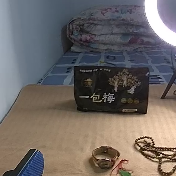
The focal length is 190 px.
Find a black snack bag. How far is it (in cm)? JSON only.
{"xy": [112, 93], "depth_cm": 59.5}
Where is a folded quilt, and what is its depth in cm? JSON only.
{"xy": [111, 32], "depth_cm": 127.7}
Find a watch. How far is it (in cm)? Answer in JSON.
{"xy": [104, 158], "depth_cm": 43.4}
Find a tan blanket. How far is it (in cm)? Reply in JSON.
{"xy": [59, 139], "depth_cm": 49.2}
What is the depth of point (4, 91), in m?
0.589
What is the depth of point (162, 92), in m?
0.742
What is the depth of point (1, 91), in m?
0.571
